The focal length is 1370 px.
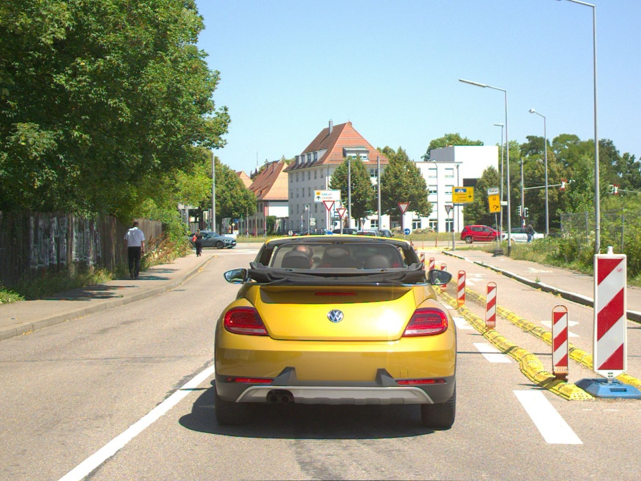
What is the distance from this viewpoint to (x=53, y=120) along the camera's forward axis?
28277 mm

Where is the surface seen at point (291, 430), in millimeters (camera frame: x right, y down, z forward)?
(-213, 1394, 10166)

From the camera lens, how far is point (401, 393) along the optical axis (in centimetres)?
907

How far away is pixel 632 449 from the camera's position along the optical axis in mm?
9641

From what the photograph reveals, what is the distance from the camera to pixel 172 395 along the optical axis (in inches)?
497

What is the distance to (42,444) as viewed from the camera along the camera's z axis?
9.69 metres

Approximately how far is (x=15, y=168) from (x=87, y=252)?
11220 mm

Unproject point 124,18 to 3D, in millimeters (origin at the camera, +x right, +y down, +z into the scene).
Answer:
(-3984, -4481, 27967)

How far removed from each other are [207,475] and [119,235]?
123 ft

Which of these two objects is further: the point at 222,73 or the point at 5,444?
the point at 222,73

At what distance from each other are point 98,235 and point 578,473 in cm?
3211

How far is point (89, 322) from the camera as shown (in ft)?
78.7

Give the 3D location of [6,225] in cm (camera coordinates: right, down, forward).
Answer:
(-688, -34, 3017)

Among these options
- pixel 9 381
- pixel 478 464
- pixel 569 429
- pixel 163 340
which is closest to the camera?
pixel 478 464

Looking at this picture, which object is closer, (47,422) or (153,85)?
(47,422)

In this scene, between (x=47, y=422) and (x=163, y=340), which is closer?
(x=47, y=422)

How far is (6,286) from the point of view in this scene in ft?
99.3

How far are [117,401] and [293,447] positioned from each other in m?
3.10

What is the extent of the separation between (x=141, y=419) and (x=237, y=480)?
2.67 metres

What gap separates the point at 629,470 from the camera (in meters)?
8.83

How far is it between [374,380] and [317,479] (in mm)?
908

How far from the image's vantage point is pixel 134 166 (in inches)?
1244

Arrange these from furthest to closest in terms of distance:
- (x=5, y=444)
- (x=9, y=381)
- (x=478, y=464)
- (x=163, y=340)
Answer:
(x=163, y=340), (x=9, y=381), (x=5, y=444), (x=478, y=464)
